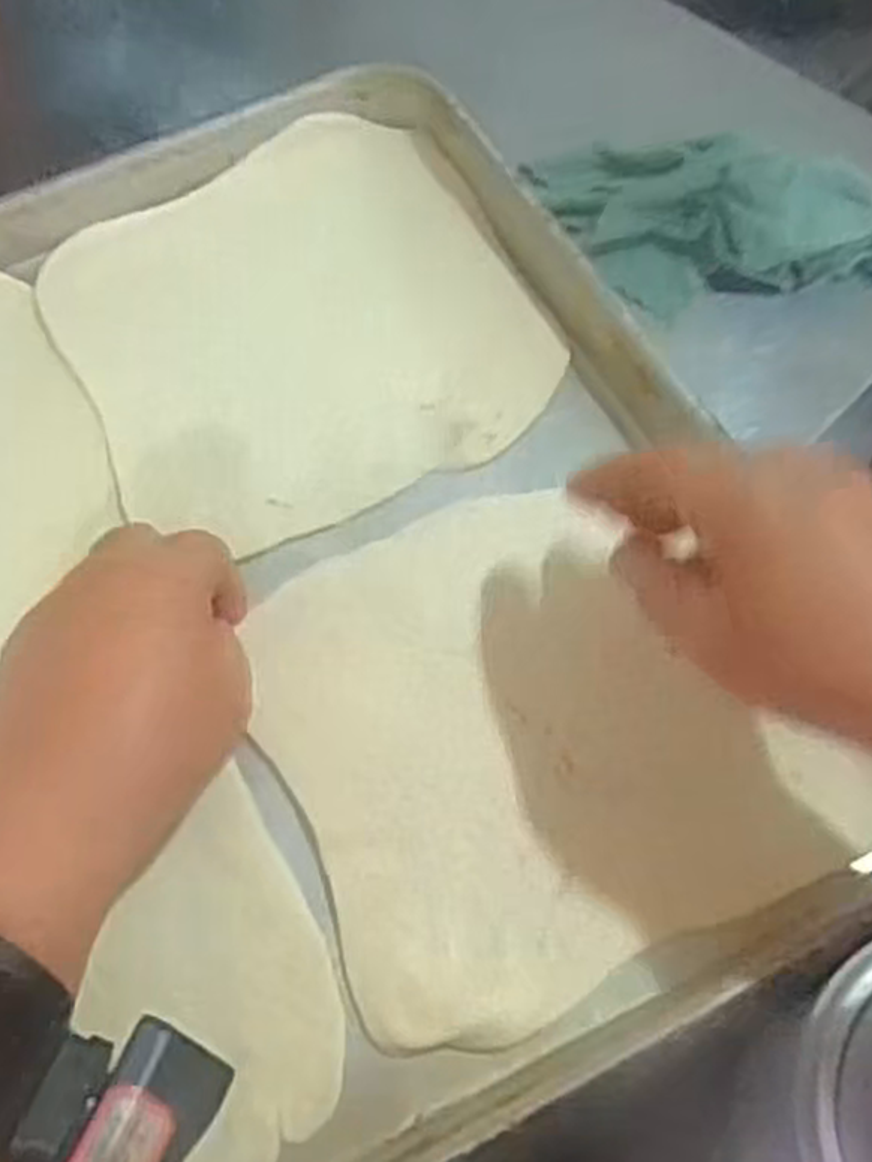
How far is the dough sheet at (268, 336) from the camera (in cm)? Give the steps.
Edges: (118, 499), (527, 288)
Physical size: about 19.3 cm
Apparent size = sqrt((527 - 118)^2 + (499 - 288)^2) = 460 px
Focal length: about 1150 px
Depth = focal length * physical size / apparent size = 1150 * 19.3 / 460 = 48.2 cm
